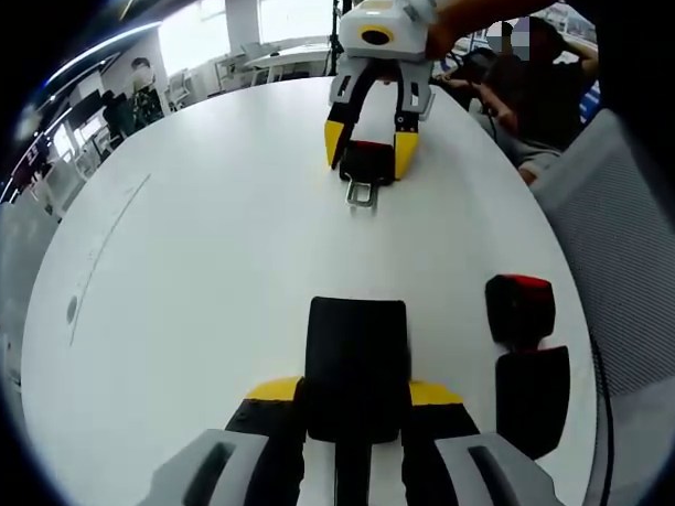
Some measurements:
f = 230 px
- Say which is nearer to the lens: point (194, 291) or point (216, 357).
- point (216, 357)
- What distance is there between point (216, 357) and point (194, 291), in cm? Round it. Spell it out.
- six centimetres
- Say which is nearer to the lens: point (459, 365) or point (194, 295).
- point (459, 365)
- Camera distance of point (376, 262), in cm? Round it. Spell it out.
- sixteen centimetres
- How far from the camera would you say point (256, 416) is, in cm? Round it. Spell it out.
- seven centimetres
